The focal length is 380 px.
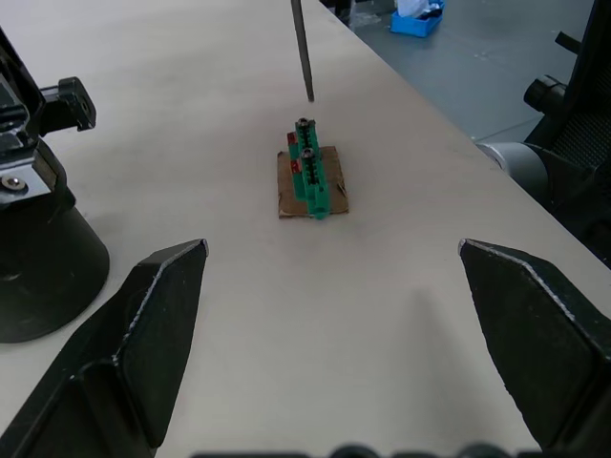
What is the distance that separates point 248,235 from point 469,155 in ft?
0.323

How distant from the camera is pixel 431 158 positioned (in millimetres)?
158

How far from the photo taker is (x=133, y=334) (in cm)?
6.2

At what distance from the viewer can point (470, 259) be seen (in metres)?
0.093

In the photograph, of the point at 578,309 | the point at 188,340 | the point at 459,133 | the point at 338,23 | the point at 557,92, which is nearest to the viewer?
the point at 578,309

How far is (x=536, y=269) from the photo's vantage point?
0.071 meters

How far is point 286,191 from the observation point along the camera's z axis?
151 millimetres

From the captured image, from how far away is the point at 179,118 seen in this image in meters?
0.193

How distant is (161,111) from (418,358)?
0.174 metres

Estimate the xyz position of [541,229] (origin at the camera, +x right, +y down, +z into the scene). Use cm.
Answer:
(8.3, 0.1, 13.1)

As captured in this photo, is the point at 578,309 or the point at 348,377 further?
the point at 348,377

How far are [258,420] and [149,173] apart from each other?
117 mm

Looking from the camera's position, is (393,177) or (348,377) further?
(393,177)

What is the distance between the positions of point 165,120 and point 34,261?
0.111m

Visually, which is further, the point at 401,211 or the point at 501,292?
the point at 401,211

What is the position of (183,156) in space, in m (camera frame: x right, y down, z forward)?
(-0.056, -0.033, 0.173)

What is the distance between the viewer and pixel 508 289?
0.254 ft

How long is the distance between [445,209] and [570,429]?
8.8 centimetres

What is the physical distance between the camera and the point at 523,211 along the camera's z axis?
136 mm

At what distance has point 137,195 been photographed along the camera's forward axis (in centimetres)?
15.9

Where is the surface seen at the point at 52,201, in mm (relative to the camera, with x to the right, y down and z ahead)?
(-72, -7, 106)

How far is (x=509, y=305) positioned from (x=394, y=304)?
1.67 inches

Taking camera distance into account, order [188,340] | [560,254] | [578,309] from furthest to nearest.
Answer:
[560,254]
[188,340]
[578,309]
